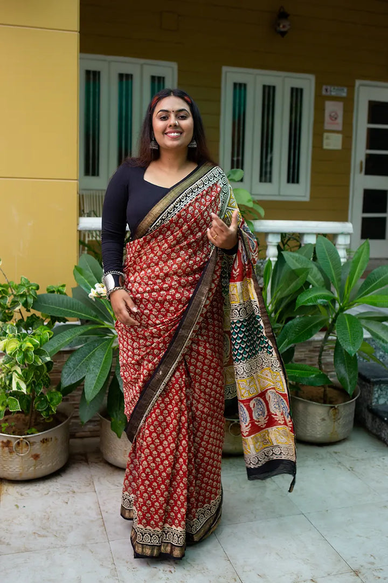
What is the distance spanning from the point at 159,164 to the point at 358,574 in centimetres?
162

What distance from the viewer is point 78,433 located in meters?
3.18

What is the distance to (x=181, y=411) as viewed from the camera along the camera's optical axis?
212cm

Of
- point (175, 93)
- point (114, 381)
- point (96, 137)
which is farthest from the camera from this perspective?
point (96, 137)

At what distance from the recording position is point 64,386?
2.68 m

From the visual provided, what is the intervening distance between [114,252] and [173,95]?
1.95 ft

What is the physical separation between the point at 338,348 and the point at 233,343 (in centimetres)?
95

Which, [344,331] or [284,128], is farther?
[284,128]

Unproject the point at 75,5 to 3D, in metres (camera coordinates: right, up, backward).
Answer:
(-0.58, 1.39, -2.90)

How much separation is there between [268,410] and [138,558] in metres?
0.71

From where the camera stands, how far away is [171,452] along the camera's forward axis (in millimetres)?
2111

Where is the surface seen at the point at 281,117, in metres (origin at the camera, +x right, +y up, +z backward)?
(0.90, 1.77, -6.11)

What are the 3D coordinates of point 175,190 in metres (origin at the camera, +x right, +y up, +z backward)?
(-0.06, 0.35, -2.07)

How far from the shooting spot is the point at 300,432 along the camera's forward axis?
3193 millimetres

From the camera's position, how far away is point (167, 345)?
211cm

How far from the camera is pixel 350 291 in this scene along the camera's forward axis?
3.00 metres

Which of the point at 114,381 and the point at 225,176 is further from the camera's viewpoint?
the point at 114,381

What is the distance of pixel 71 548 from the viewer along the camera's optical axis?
222 centimetres

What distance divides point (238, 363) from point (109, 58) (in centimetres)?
419

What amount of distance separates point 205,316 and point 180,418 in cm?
37

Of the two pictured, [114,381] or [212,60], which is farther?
[212,60]

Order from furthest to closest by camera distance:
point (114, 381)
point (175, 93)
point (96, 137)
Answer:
point (96, 137) > point (114, 381) > point (175, 93)

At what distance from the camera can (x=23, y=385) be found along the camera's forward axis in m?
2.47
